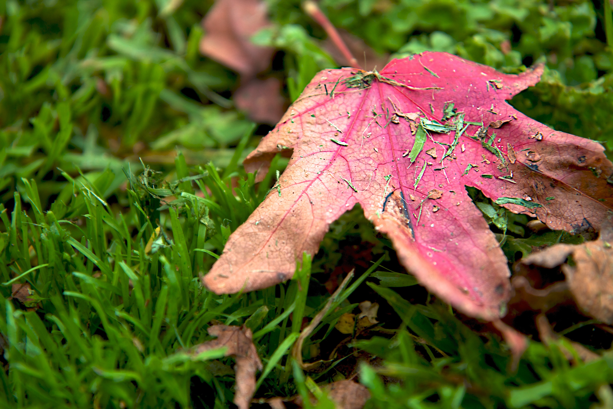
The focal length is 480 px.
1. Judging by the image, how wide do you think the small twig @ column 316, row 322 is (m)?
Around 0.003 meters.
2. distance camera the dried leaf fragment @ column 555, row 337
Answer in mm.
Around 140 millimeters.
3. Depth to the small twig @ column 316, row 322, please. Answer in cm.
Around 16.5 centimeters.
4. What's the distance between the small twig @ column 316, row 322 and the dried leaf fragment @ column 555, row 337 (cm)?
Around 7.3 centimeters.
